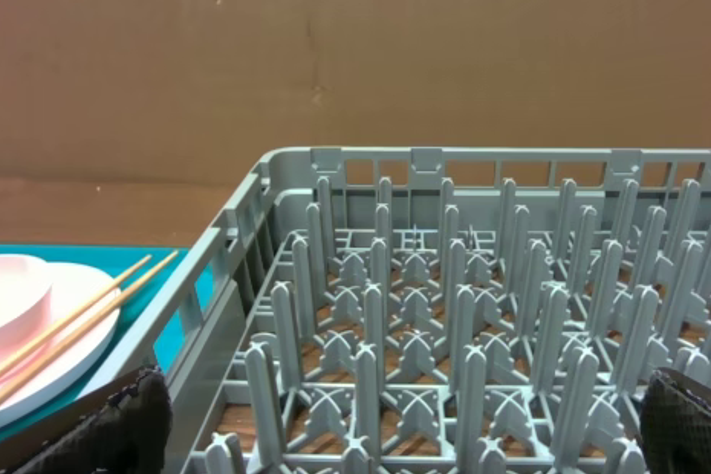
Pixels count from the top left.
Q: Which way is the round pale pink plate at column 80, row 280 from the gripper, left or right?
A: left
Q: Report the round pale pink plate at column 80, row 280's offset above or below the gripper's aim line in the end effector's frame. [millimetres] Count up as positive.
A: -144
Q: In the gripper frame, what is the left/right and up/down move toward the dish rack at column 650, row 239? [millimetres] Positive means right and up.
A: (198, -116)
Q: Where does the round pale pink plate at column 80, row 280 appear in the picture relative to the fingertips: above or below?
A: above
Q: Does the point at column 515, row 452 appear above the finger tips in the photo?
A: no
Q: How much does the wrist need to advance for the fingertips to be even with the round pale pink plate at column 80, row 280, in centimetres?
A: 26.4
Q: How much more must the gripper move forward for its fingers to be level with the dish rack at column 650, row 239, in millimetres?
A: 286
